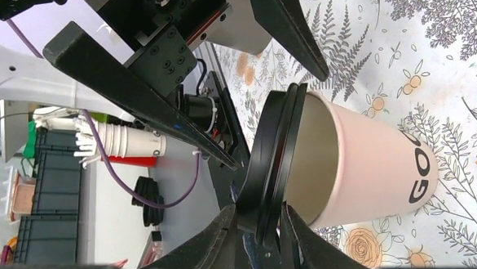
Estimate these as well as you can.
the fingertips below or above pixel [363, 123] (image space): below
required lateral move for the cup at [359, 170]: right
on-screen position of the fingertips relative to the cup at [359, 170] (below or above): below
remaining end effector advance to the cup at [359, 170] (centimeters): 2.9
